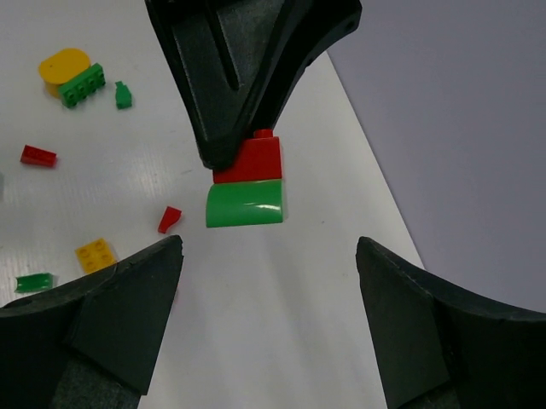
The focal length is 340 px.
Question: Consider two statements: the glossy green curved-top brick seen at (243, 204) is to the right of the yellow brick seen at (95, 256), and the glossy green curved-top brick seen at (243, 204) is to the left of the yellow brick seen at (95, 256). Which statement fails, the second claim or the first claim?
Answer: the second claim

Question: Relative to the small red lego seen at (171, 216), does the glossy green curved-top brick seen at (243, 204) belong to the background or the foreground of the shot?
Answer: the foreground

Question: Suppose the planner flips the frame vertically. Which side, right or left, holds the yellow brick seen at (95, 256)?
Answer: left

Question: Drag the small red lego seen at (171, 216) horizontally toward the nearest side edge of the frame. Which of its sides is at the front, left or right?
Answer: left

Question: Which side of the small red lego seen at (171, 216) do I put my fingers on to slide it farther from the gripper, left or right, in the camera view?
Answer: right

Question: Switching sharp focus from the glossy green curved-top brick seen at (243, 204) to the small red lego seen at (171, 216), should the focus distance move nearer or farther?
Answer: farther

